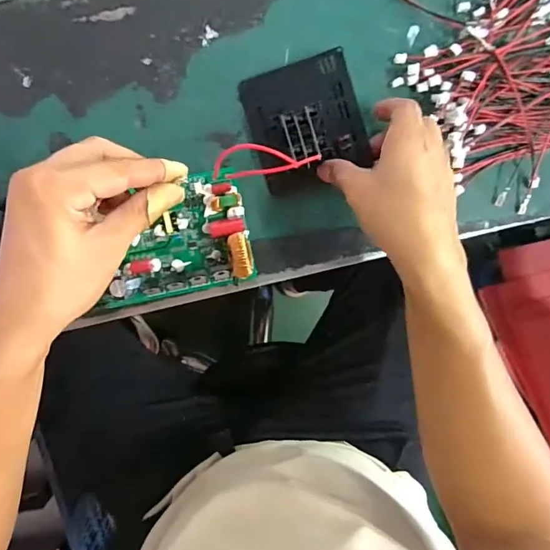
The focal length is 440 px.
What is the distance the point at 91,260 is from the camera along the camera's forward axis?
23.5cm

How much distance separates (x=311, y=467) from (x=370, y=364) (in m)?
0.168

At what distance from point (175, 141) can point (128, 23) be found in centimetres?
10.0

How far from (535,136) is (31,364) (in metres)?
0.420

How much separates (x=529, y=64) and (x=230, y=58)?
25.2 cm

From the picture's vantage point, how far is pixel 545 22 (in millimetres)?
391

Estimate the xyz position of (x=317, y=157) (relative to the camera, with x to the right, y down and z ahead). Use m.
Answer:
(0.031, -0.089, 0.340)

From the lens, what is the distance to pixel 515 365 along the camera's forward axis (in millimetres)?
847

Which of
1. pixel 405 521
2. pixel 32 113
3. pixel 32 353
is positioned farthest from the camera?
pixel 405 521

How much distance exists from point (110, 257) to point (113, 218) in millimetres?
23

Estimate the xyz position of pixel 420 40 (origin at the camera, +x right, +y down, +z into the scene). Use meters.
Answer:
(0.121, -0.196, 0.386)

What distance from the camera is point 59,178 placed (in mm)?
220

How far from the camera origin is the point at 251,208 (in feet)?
1.243

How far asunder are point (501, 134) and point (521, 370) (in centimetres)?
59.2

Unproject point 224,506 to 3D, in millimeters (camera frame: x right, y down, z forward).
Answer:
(-43, 194, 355)

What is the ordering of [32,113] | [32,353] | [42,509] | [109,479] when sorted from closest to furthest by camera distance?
[32,353], [32,113], [109,479], [42,509]

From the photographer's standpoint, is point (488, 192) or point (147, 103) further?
point (488, 192)

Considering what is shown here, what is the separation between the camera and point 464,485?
329 millimetres

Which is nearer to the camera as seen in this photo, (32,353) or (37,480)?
(32,353)

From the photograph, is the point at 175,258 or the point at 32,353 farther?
the point at 175,258

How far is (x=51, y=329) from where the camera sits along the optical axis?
23.5 centimetres

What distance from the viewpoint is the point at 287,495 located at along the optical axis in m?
0.352

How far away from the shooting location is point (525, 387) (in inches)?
31.93
